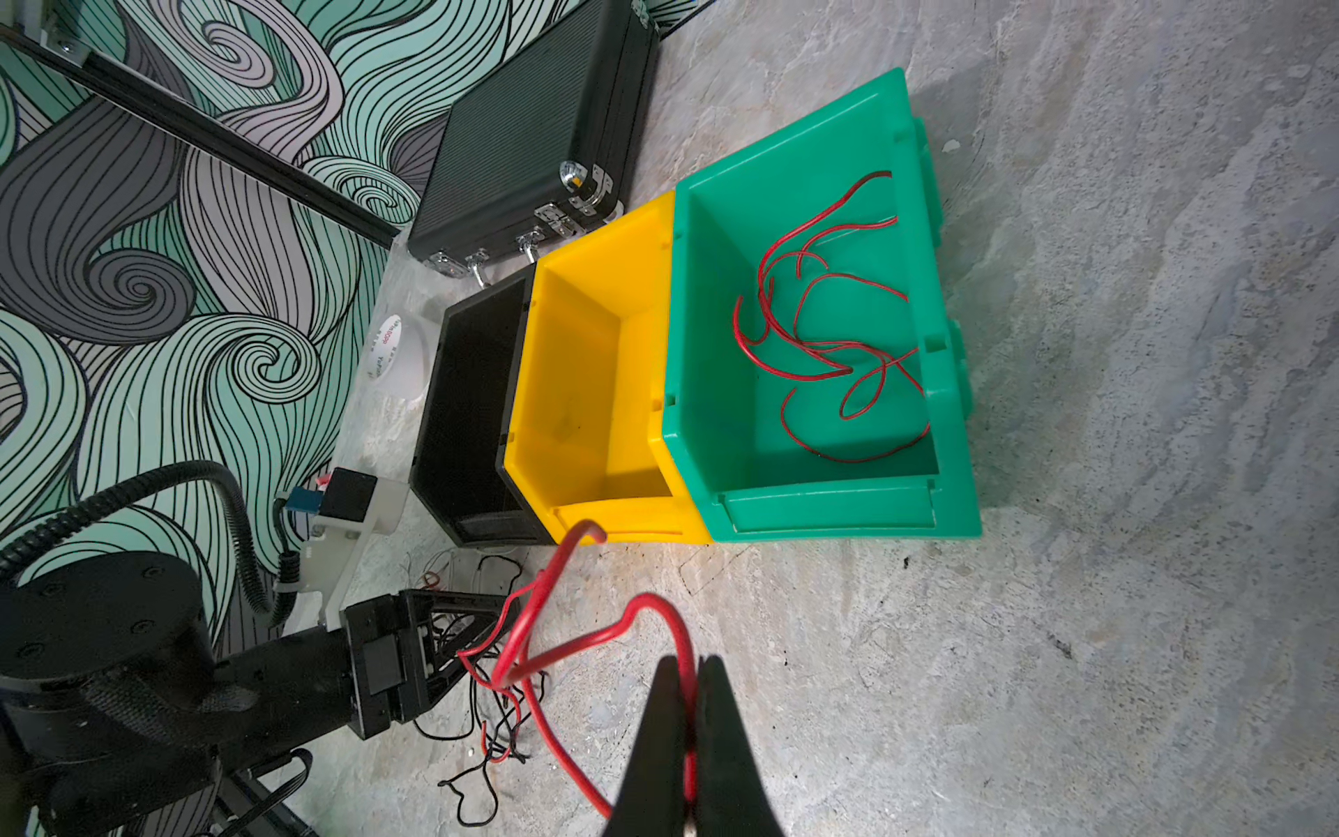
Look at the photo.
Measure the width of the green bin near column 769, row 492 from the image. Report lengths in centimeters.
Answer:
11.8 centimeters
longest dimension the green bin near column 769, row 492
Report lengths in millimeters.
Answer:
181 millimeters
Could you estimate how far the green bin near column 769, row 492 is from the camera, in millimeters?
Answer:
215 millimeters
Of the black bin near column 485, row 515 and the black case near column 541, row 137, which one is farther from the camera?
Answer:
The black case
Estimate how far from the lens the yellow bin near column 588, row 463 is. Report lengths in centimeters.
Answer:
32.7 centimeters
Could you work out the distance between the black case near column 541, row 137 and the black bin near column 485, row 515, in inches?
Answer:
12.1 inches
